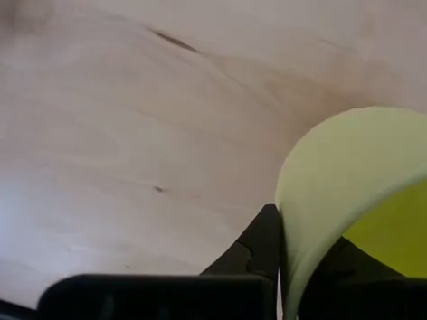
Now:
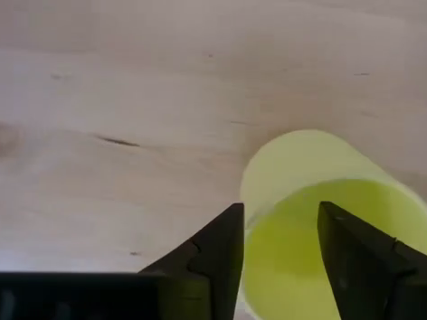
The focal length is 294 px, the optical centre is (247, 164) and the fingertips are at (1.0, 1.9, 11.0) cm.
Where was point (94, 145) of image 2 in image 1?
[142, 40]
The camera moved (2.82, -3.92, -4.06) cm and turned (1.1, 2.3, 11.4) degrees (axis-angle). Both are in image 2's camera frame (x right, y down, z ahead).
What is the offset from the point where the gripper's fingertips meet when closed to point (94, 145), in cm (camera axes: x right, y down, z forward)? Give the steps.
In image 1: (142, 40)
Lens distortion: small
Corrected for the turn = (142, 40) rotated by (-1.1, -2.3, -11.4) degrees = (107, 69)
Parallax in y = 69 - 145 = -76 px
Pixels from centre = 69 - 164 = -95 px
Depth = (focal length * move down - pixels from centre * move ahead) / parallax = (294 * (-3.92) - (-95) * (-4.06)) / (-76) = (-1152.48 - 385.7) / (-76) = -1538.18 / (-76) = 20.2 cm
Right of the camera = (x - centre x) * depth / focal length = (94 - 247) * 20.2 / 294 = -10.5 cm
Down from the camera = (y - centre y) * depth / focal length = (145 - 164) * 20.2 / 294 = -1.3 cm
Offset = (right, down, depth) - fingertips = (-10.5, -1.3, 20.2) - (1.0, 1.9, 11.0) = (-11.5, -3.2, 9.2) cm
Would closing now pinch that exact spot? no
